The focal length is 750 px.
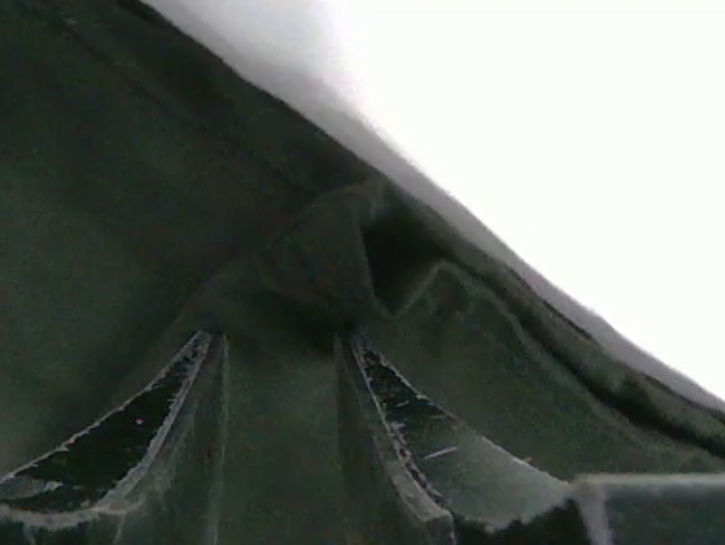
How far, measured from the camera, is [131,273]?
0.523 ft

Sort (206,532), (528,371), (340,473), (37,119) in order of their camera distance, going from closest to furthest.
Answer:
(206,532), (37,119), (528,371), (340,473)

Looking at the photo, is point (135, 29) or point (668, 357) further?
point (668, 357)

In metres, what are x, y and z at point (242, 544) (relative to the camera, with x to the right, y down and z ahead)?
(-0.035, 0.078, 0.216)

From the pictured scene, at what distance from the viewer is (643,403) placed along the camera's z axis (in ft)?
0.541

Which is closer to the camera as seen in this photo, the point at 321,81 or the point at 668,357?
the point at 321,81

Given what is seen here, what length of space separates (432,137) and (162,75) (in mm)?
48

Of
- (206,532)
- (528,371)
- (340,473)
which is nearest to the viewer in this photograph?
(206,532)

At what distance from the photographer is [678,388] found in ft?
0.533

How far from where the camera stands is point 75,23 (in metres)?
0.122

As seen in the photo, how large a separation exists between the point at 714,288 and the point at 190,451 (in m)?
0.104

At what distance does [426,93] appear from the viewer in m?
0.126

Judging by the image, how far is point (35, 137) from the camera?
0.453 feet

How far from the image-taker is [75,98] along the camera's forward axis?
13.3 cm

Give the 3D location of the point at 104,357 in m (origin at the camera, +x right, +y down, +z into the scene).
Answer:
(-0.063, 0.020, 0.177)

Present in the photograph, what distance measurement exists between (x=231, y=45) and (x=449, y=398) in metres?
0.089

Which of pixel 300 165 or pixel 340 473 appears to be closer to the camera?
pixel 300 165

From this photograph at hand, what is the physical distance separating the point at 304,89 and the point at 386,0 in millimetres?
20

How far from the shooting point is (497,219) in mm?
139

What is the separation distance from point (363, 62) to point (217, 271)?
2.25 inches

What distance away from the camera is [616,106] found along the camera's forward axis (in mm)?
126

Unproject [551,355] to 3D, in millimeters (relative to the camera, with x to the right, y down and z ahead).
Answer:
(38, 17, 160)

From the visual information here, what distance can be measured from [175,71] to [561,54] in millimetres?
63
